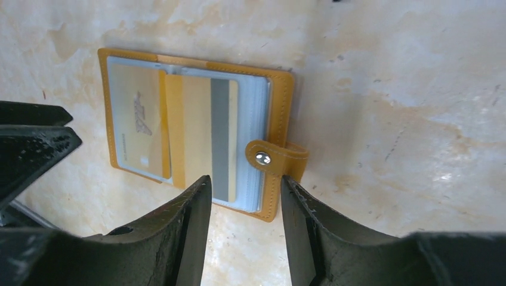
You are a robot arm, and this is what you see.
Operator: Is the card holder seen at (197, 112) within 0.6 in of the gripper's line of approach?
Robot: no
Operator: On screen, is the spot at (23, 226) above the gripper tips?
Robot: no
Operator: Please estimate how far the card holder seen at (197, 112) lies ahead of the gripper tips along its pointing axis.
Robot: around 4.8 cm
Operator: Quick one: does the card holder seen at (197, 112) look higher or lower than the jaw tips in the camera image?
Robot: higher
